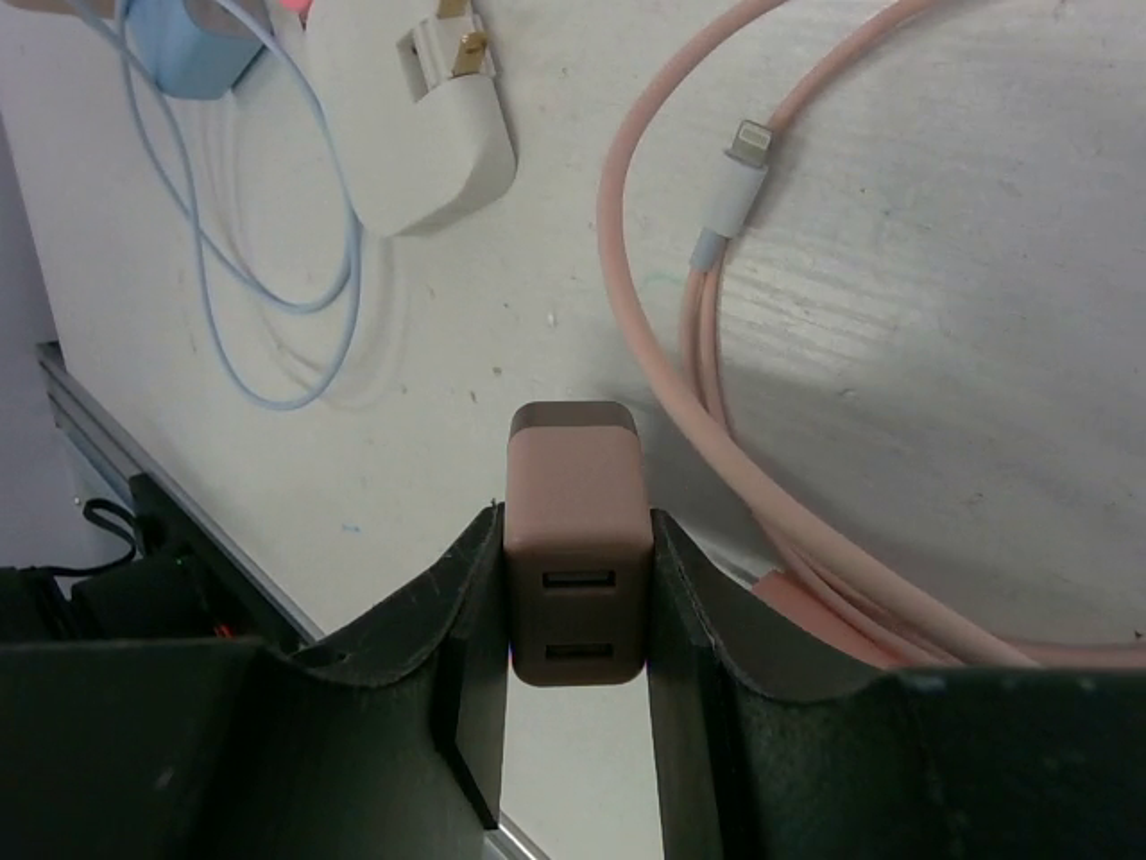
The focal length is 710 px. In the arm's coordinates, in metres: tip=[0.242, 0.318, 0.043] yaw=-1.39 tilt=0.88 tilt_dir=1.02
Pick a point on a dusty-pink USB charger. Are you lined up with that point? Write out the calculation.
Dusty-pink USB charger: pixel (573, 538)
Going straight down, the gripper lands at: (671, 482)
Gap right in the image ≈ 0.017 m (measured in the arm's xy plane; from this camera angle, the point appears left of the landing spot)
Gap up in the image ≈ 0.011 m (measured in the arm's xy plane; from this camera angle, the point appears below the landing spot)
Image right, in the arm's axes = (cos(yaw), sin(yaw)) = (cos(-1.39), sin(-1.39)) = (0.180, -0.984)
Image up, in the arm's axes = (-sin(yaw), cos(yaw)) = (0.984, 0.180)
Move = gap right × image right + gap up × image up = 0.017 × (0.180, -0.984) + 0.011 × (0.984, 0.180) = (0.014, -0.015) m
Goal = tip + move = (0.242, 0.318) + (0.014, -0.015) = (0.256, 0.303) m
Length of the move = √(0.014² + (-0.015)²) = 0.021 m
Lined up (within 0.02 m)? 0.021 ≥ 0.02, so no
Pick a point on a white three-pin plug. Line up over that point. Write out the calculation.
White three-pin plug: pixel (419, 126)
Going straight down, the gripper lands at: (671, 482)
Gap right in the image ≈ -0.064 m
Gap up in the image ≈ 0.083 m
Image right, in the arm's axes = (cos(yaw), sin(yaw)) = (cos(-1.39), sin(-1.39)) = (0.180, -0.984)
Image up, in the arm's axes = (-sin(yaw), cos(yaw)) = (0.984, 0.180)
Move = gap right × image right + gap up × image up = -0.064 × (0.180, -0.984) + 0.083 × (0.984, 0.180) = (0.070, 0.078) m
Goal = tip + move = (0.242, 0.318) + (0.070, 0.078) = (0.312, 0.396) m
Length of the move = √(0.070² + 0.078²) = 0.105 m
Lined up before the move (within 0.02 m)? 0.105 ≥ 0.02, so no
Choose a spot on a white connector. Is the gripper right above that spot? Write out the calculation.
White connector: pixel (731, 197)
Going straight down, the gripper lands at: (671, 482)
Gap right in the image ≈ 0.015 m
Gap up in the image ≈ 0.066 m
Image right, in the arm's axes = (cos(yaw), sin(yaw)) = (cos(-1.39), sin(-1.39)) = (0.180, -0.984)
Image up, in the arm's axes = (-sin(yaw), cos(yaw)) = (0.984, 0.180)
Move = gap right × image right + gap up × image up = 0.015 × (0.180, -0.984) + 0.066 × (0.984, 0.180) = (0.068, -0.003) m
Goal = tip + move = (0.242, 0.318) + (0.068, -0.003) = (0.310, 0.315) m
Length of the move = √(0.068² + (-0.003)²) = 0.068 m
Lined up (within 0.02 m)? 0.068 ≥ 0.02, so no
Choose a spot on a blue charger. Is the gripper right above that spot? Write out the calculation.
Blue charger: pixel (188, 45)
Going straight down, the gripper lands at: (671, 482)
Gap right in the image ≈ -0.168 m
Gap up in the image ≈ 0.112 m
Image right, in the arm's axes = (cos(yaw), sin(yaw)) = (cos(-1.39), sin(-1.39)) = (0.180, -0.984)
Image up, in the arm's axes = (-sin(yaw), cos(yaw)) = (0.984, 0.180)
Move = gap right × image right + gap up × image up = -0.168 × (0.180, -0.984) + 0.112 × (0.984, 0.180) = (0.080, 0.185) m
Goal = tip + move = (0.242, 0.318) + (0.080, 0.185) = (0.322, 0.503) m
Length of the move = √(0.080² + 0.185²) = 0.202 m
Lined up (within 0.02 m)? 0.202 ≥ 0.02, so no
